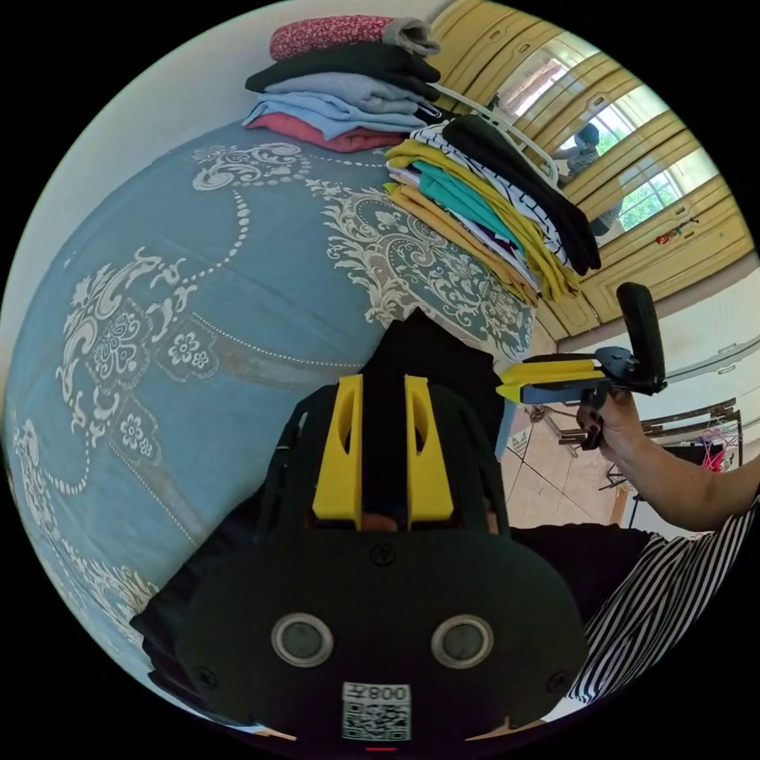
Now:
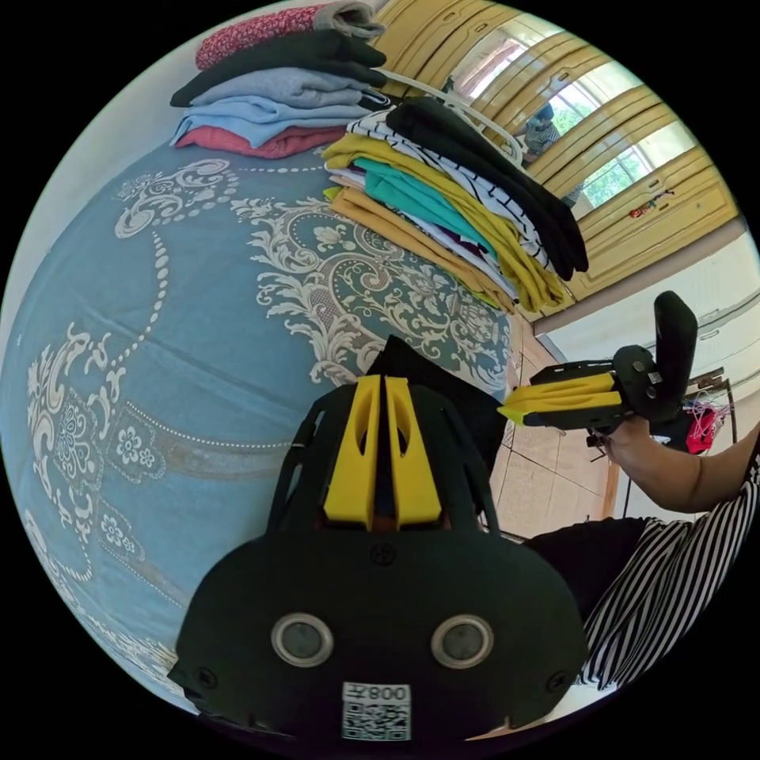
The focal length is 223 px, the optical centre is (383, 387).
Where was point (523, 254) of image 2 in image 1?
[546, 251]
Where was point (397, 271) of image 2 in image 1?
[440, 255]
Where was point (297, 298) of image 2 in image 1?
[359, 258]
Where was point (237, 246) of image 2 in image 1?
[312, 213]
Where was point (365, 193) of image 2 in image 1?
[419, 190]
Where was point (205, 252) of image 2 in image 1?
[283, 212]
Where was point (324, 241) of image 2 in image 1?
[383, 222]
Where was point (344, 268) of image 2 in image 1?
[398, 245]
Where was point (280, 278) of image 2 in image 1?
[347, 242]
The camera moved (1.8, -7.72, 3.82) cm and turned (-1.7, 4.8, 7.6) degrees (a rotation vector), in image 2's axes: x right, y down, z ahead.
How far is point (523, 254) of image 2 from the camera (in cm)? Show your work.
In image 1: (546, 251)
Lens distortion: too large to triangulate
Estimated depth ≈ 22.9 cm
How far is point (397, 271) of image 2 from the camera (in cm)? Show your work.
In image 1: (440, 255)
Lens distortion: too large to triangulate
Estimated depth ≈ 29.2 cm
